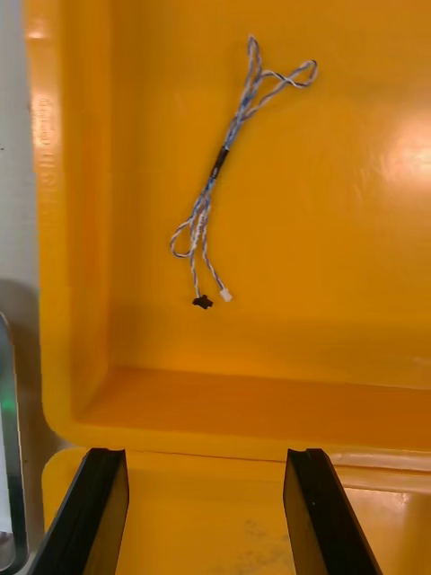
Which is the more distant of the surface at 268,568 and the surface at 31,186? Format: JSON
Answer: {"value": "surface at 268,568"}
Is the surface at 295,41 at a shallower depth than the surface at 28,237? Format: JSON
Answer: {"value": true}
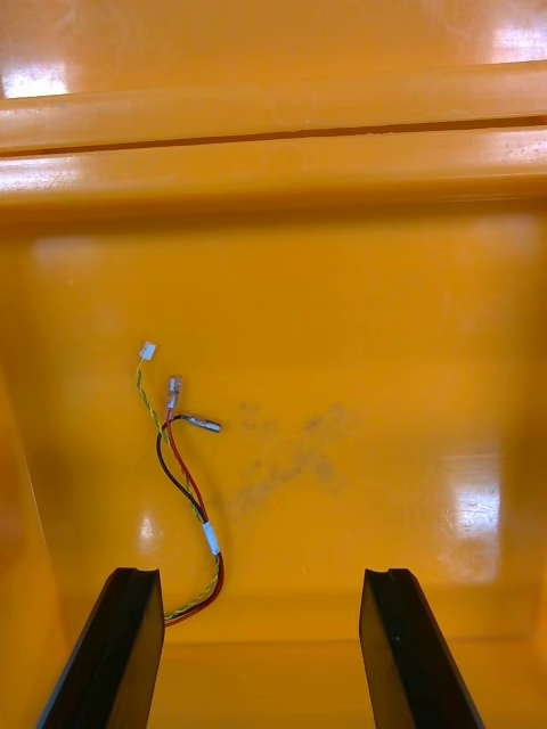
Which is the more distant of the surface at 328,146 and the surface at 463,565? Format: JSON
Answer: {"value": "surface at 463,565"}
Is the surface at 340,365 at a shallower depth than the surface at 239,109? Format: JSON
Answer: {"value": false}
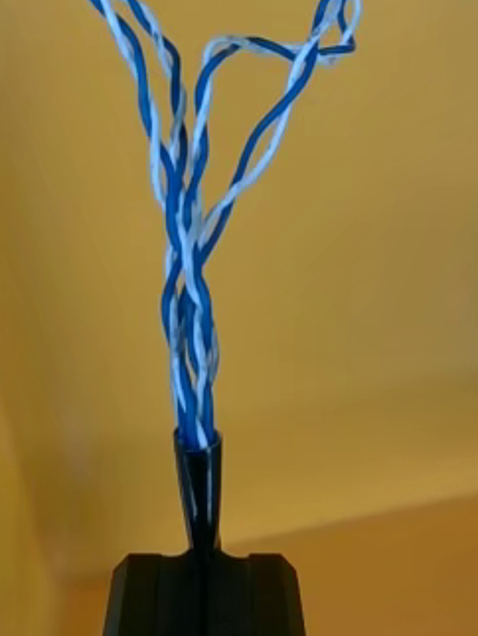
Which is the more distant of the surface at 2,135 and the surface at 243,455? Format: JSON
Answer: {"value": "surface at 243,455"}
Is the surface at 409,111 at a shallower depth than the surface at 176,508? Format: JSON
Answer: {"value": true}
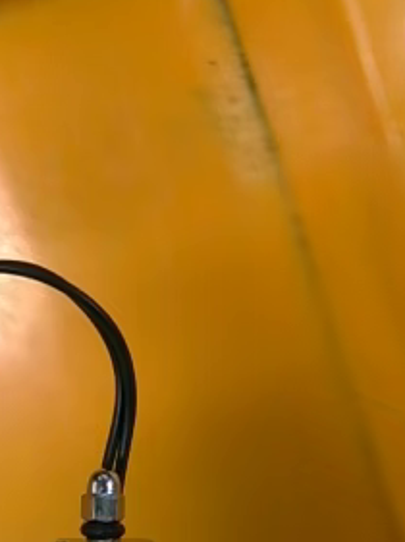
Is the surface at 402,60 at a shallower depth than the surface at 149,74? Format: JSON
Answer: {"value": true}
